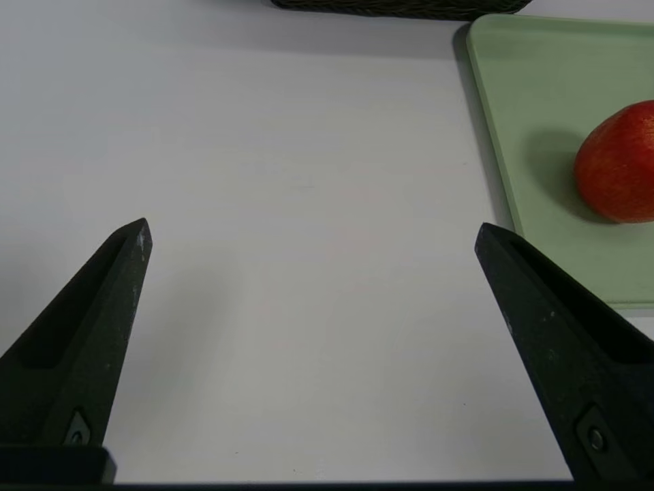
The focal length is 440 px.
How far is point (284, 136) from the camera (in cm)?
32.3
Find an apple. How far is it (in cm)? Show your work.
Location: (646, 161)
Edge pixels: (646, 101), (646, 221)
Apparent size = 221 − 101 = 120 px
Real size ≈ 7.7 cm
Depth = focal length × real size ÷ apparent size = 440 × 7.7 ÷ 120 = 28.2 cm
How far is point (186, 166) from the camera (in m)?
0.306
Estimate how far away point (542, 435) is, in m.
0.258
